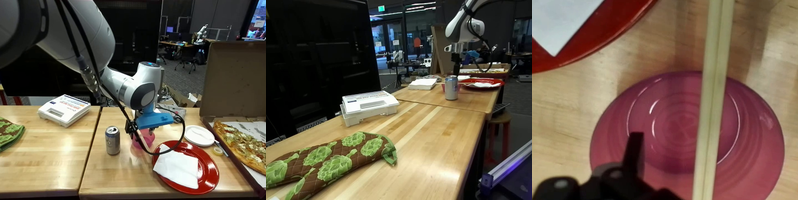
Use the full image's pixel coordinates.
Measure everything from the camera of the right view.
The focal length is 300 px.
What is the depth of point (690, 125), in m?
0.222
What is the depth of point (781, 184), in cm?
24.9
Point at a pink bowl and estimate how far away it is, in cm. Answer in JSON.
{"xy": [753, 167], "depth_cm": 20.9}
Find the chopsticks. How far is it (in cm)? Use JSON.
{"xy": [715, 73], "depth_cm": 15.3}
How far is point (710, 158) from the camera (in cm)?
17.5
